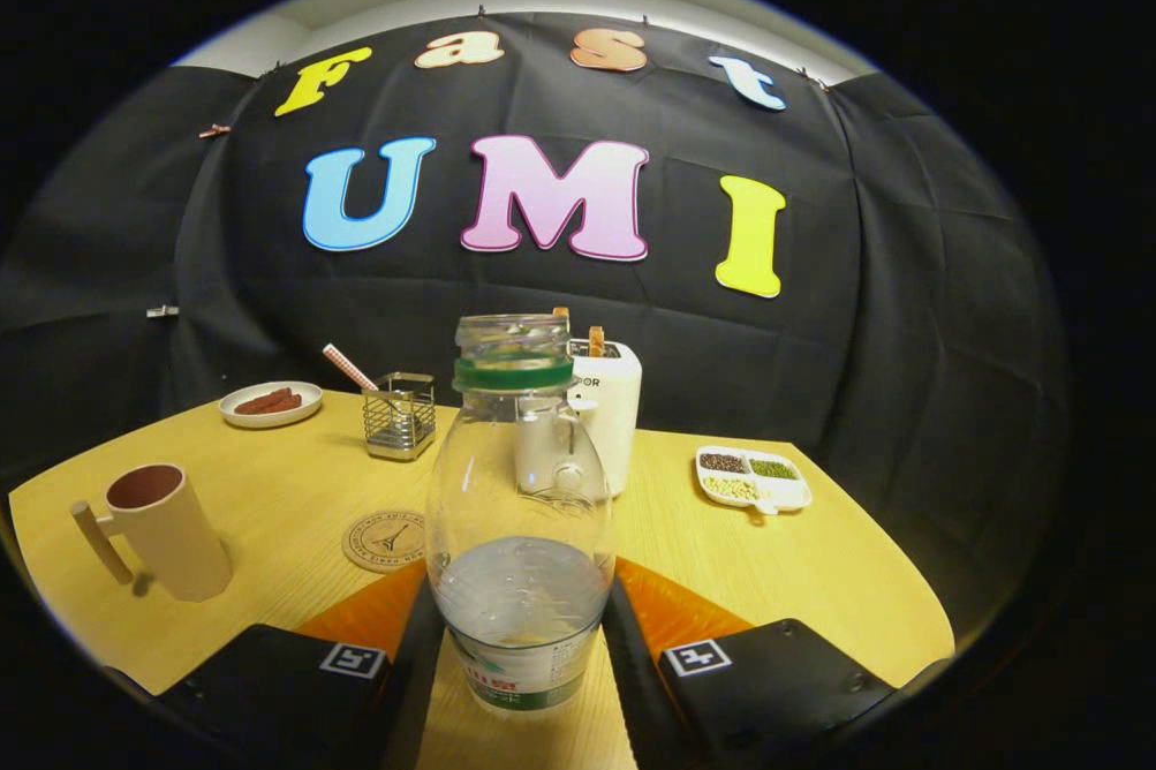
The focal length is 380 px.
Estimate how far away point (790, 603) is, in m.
0.202
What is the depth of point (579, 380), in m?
0.334
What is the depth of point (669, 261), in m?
0.608
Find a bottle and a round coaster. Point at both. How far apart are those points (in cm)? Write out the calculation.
Bottle: pixel (518, 498), depth ≈ 9.0 cm
Round coaster: pixel (379, 542), depth ≈ 25.9 cm
Difference across the image ≈ 14.5 cm
Depth difference = 25.9 - 9.0 = 16.9 cm
Straight-line distance = √(difference across the image² + depth difference²) = √(14.5² + 16.9²) = 22.3 cm
